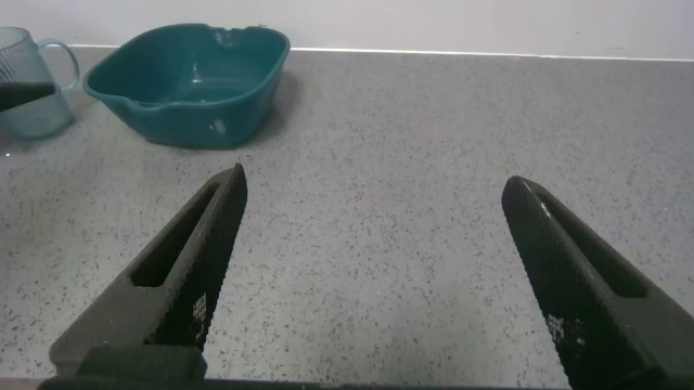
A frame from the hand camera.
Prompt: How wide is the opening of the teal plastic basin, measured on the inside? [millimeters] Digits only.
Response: 215

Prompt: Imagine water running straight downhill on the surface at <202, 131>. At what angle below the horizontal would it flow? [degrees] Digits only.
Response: 68

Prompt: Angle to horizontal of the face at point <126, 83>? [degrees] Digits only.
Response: 78

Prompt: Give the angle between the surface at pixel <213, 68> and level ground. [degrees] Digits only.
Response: 66

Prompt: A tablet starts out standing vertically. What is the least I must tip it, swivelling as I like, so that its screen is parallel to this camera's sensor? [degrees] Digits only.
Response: 45

